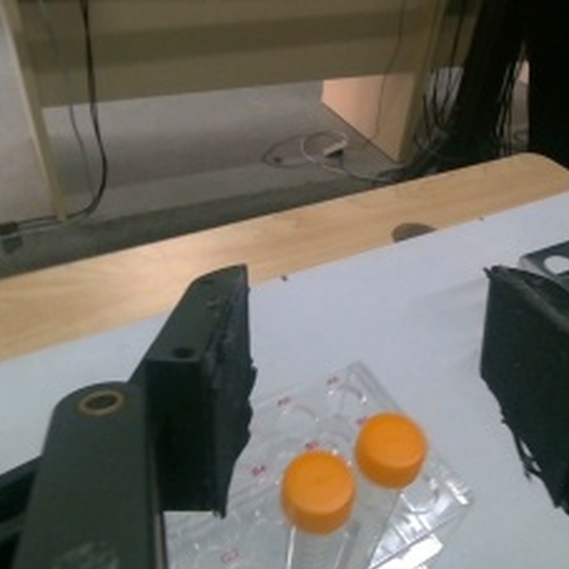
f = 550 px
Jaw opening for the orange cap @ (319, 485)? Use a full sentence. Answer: The breadth of the orange cap @ (319, 485) is about 0.8 in.
